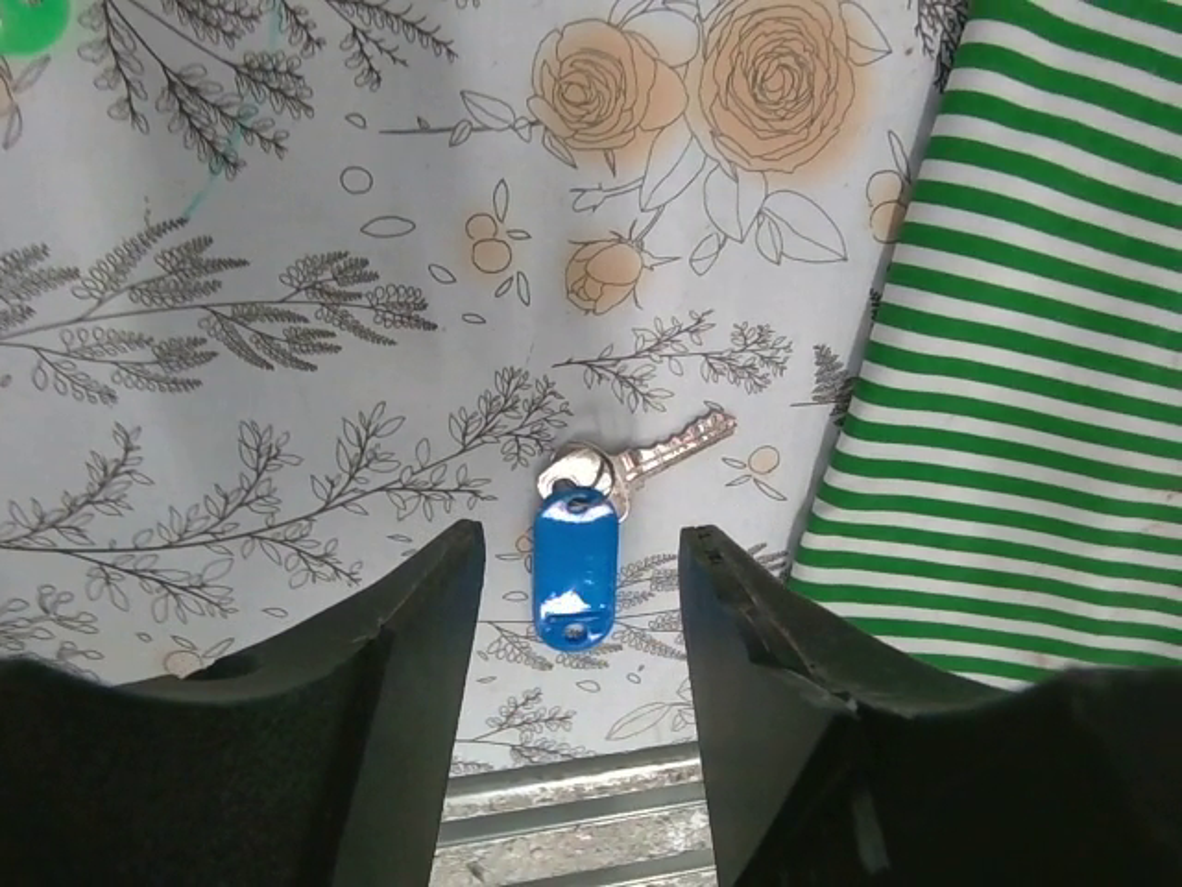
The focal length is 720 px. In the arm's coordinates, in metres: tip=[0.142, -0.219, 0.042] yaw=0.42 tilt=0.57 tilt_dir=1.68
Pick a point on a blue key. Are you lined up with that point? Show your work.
Blue key: at (577, 525)
Spot straight below the gripper: (553, 482)
Gap right in the image ~ 0.006 m
Gap up in the image ~ -0.011 m
Image right, in the arm's axes = (cos(yaw), sin(yaw)) = (cos(0.42), sin(0.42)) = (0.913, 0.408)
Image up, in the arm's axes = (-sin(yaw), cos(yaw)) = (-0.408, 0.913)
Move = gap right * image right + gap up * image up = 0.006 * (0.913, 0.408) + (-0.011) * (-0.408, 0.913) = (0.010, -0.008) m
New position = tip + move = (0.142, -0.219) + (0.010, -0.008) = (0.152, -0.227) m
Length of the move = sqrt(0.010**2 + (-0.008)**2) = 0.013 m
Lined up (within 0.02 m)? 0.013 < 0.02, so yes
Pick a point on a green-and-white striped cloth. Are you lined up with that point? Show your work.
Green-and-white striped cloth: at (994, 525)
Spot straight below the gripper: (553, 482)
Gap right in the image ~ 0.126 m
Gap up in the image ~ -0.020 m
Image right, in the arm's axes = (cos(yaw), sin(yaw)) = (cos(0.42), sin(0.42)) = (0.913, 0.408)
Image up, in the arm's axes = (-sin(yaw), cos(yaw)) = (-0.408, 0.913)
Move = gap right * image right + gap up * image up = 0.126 * (0.913, 0.408) + (-0.020) * (-0.408, 0.913) = (0.123, 0.033) m
New position = tip + move = (0.142, -0.219) + (0.123, 0.033) = (0.265, -0.186) m
Length of the move = sqrt(0.123**2 + 0.033**2) = 0.127 m
Lined up (within 0.02 m)? 0.127 >= 0.02, so no
